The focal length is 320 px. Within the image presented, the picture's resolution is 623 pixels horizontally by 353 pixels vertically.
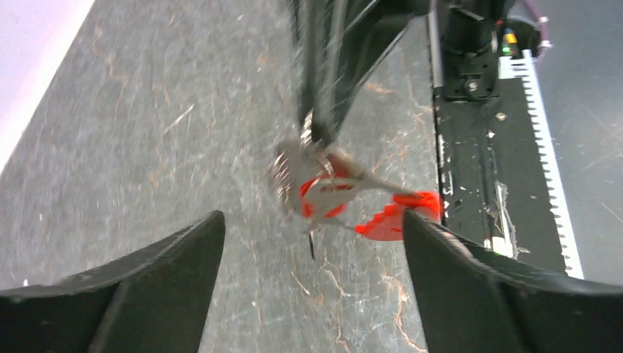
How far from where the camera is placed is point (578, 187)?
34.9cm

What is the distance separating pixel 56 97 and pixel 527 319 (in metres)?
0.768

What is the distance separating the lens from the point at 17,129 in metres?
0.572

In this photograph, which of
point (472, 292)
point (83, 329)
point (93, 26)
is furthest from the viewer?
point (93, 26)

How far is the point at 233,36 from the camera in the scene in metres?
0.567

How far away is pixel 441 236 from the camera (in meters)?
0.109

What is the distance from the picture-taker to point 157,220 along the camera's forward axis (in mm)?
438

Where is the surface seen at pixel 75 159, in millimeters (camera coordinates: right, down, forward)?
(-395, -30, 516)

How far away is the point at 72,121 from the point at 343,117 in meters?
0.624

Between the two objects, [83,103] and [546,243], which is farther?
[83,103]

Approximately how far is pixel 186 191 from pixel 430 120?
34.9 centimetres

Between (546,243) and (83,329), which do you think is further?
(546,243)

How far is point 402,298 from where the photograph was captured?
1.115 ft

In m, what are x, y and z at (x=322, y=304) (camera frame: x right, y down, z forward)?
(0.007, 0.141, 0.352)

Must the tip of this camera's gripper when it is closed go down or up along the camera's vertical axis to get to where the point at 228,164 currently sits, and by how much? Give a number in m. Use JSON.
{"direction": "up", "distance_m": 0.037}

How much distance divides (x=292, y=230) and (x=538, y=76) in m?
0.380

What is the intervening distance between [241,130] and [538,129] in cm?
39.4

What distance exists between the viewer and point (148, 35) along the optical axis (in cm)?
61.6

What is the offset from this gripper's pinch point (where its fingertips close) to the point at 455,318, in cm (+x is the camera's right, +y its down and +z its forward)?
(4.4, 2.4, -5.5)

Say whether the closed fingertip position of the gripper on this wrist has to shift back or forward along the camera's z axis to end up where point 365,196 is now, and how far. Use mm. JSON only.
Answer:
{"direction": "forward", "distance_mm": 245}

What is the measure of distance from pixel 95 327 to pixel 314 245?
0.325 meters

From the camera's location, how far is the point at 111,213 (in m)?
0.457

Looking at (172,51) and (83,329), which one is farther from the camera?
(172,51)

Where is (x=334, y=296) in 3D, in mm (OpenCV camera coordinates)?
(20, 132, 354)

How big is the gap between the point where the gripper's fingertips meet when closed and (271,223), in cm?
26.3

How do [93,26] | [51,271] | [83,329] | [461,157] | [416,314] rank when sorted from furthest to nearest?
[93,26], [51,271], [461,157], [416,314], [83,329]

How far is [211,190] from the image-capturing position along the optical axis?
0.441m
